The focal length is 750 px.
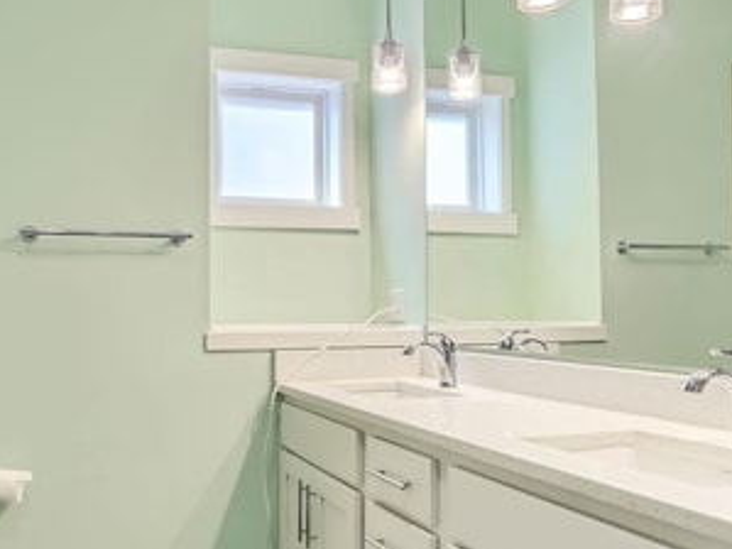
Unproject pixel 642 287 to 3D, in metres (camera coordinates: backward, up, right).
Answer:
(-1.80, -0.03, 0.61)

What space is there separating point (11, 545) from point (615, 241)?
1796mm

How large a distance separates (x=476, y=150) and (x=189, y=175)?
0.89 m

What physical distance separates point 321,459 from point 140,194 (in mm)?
938

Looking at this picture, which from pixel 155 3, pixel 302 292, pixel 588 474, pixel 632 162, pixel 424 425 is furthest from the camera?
pixel 302 292

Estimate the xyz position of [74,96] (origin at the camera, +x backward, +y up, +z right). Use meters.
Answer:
(-2.12, 0.52, -0.85)

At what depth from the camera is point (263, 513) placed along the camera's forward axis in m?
2.30

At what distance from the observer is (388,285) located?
282 cm

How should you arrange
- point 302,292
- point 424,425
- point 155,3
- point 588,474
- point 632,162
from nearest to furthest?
point 588,474
point 424,425
point 632,162
point 155,3
point 302,292

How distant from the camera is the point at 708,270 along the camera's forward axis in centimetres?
165

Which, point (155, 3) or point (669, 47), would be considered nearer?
point (669, 47)

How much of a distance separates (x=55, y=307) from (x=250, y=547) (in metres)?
0.95

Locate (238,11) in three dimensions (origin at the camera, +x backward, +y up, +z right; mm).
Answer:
(-2733, 951, -472)

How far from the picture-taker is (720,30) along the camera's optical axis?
165cm

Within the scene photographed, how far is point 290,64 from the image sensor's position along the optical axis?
279 cm

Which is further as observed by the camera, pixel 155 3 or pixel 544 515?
pixel 155 3

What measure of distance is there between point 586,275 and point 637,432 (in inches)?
20.4

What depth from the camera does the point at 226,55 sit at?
2.68 m

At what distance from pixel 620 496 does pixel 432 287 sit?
155cm

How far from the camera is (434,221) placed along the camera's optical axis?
2.54 meters

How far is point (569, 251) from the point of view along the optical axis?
206 centimetres

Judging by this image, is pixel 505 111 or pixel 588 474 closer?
pixel 588 474

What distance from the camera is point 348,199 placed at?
288 cm
